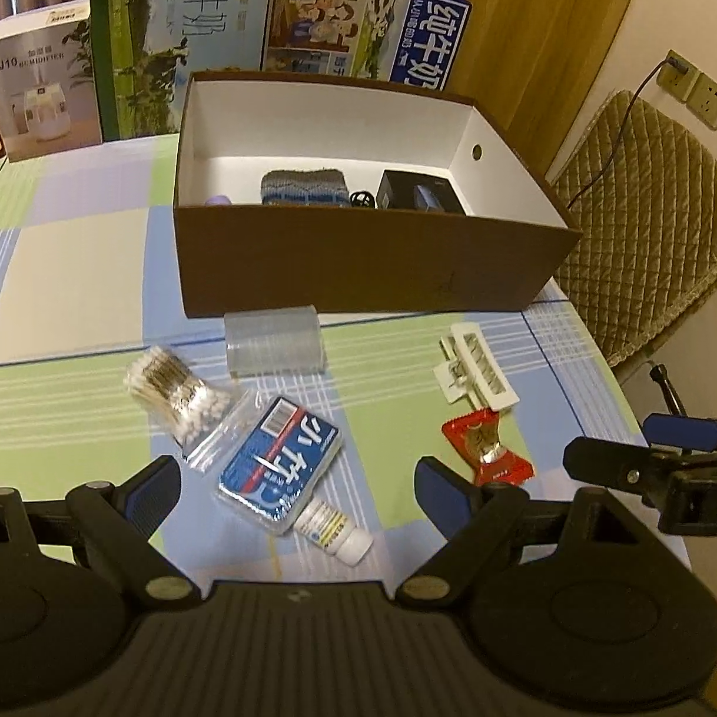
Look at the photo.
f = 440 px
Does nudging the red candy near [486, 447] on its left side, as the camera sees it, move it farther or closer, relative to the knitted pouch?
farther
In the image, which direction should the white hair clip be nudged to increase its distance from the blue packet near [281, 464], right or left?
right
With the photo rotated by two full turns, is the small white bottle near [333, 526] to the right or left of the red candy near [486, 447]?
left
Using column numbers that increase to the right, is the column of the small white bottle near [333, 526] the bigger number compared with the white hair clip?
no
